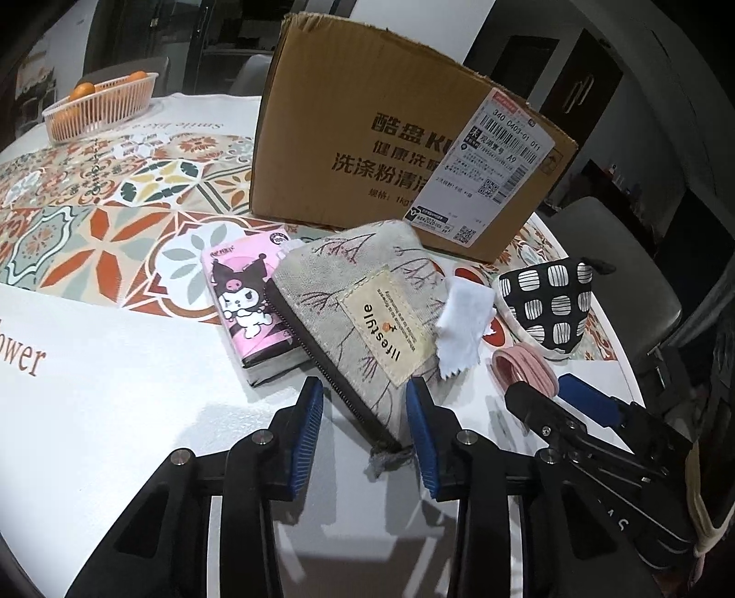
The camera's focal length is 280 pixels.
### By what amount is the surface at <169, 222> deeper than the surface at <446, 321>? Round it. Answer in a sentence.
From the viewpoint, the surface at <169, 222> is farther than the surface at <446, 321> by approximately 0.04 m.

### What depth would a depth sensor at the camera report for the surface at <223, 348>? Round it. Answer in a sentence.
By my estimate, the surface at <223, 348> is 0.13 m from the camera.

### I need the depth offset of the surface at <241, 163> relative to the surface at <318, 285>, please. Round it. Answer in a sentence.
Along the viewing axis, the surface at <241, 163> lies beyond the surface at <318, 285> by 0.13 m.

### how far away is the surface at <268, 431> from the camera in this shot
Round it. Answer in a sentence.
From the lens, the surface at <268, 431> is about 0.08 m away.

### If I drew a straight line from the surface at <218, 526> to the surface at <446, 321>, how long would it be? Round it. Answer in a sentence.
The distance separating the surface at <218, 526> and the surface at <446, 321> is roughly 0.13 m.

